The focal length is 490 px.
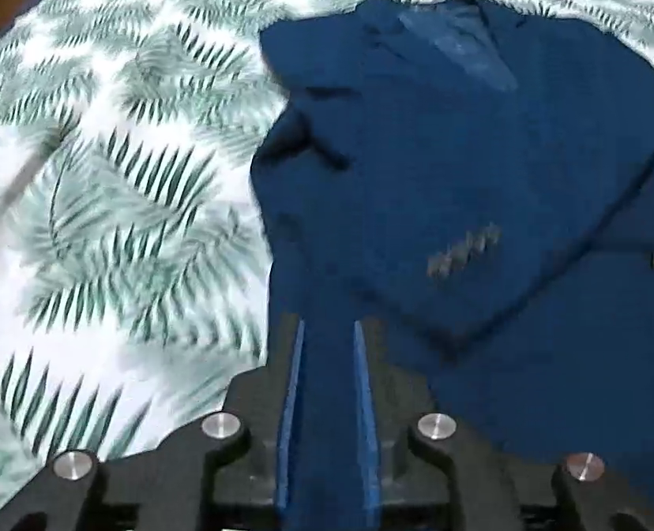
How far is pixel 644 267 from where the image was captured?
0.25 meters

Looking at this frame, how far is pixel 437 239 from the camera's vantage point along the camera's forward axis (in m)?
0.27

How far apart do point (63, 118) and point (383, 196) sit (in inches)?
11.10

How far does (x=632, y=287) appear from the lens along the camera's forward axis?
9.41 inches

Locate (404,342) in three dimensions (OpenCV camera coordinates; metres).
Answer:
(0.036, 0.036, 0.220)

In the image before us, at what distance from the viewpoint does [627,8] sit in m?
0.62

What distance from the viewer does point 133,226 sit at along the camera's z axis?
0.980 ft

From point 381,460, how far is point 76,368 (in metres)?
0.20

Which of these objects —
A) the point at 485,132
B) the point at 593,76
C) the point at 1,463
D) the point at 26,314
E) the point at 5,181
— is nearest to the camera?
the point at 1,463

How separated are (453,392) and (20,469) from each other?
0.20m

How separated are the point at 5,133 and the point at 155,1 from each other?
350 millimetres

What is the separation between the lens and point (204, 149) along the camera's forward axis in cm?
34.7

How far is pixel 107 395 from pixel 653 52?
0.71 m

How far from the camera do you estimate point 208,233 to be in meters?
0.29

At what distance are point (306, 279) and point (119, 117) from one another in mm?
235

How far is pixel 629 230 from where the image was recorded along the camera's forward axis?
0.27 meters

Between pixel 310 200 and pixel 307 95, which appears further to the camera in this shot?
pixel 307 95

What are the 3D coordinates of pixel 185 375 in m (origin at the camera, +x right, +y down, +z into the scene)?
(-0.067, 0.053, 0.220)

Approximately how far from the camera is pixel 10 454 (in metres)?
0.18

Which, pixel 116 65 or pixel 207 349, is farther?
pixel 116 65

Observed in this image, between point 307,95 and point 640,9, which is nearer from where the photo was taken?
point 307,95

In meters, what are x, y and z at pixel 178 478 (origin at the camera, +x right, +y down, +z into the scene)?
(-0.021, 0.032, 0.064)

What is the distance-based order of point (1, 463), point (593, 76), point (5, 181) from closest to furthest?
point (1, 463) < point (5, 181) < point (593, 76)
